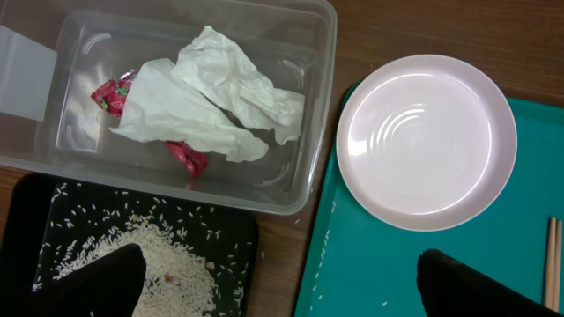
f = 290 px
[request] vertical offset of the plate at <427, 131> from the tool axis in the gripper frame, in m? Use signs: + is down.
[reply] 0.041
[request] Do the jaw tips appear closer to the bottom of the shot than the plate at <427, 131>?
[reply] yes
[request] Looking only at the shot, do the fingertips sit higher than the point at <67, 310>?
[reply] yes
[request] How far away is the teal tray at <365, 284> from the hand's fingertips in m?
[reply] 0.267
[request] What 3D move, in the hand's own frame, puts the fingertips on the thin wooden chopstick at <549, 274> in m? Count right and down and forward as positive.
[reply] [0.291, 0.176, 0.153]
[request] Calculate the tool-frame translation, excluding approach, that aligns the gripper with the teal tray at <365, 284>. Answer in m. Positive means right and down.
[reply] [0.093, 0.196]
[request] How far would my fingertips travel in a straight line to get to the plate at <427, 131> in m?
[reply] 0.287
